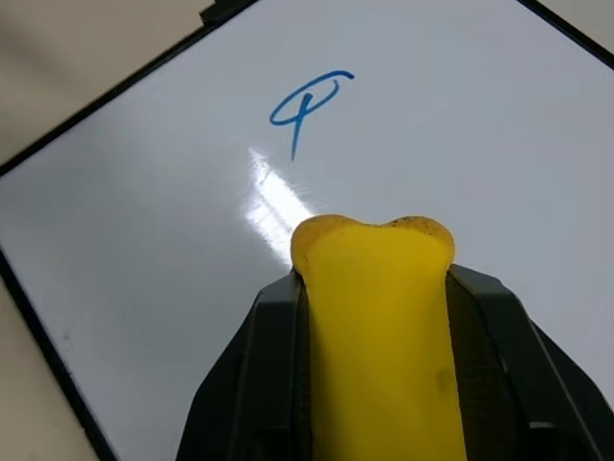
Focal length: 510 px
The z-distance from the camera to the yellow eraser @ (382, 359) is 0.087 meters.
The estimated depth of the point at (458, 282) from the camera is 0.091 meters.
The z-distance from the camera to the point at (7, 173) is 0.180 meters.
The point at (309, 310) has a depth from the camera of 0.092 meters.
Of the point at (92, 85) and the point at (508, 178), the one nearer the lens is the point at (508, 178).
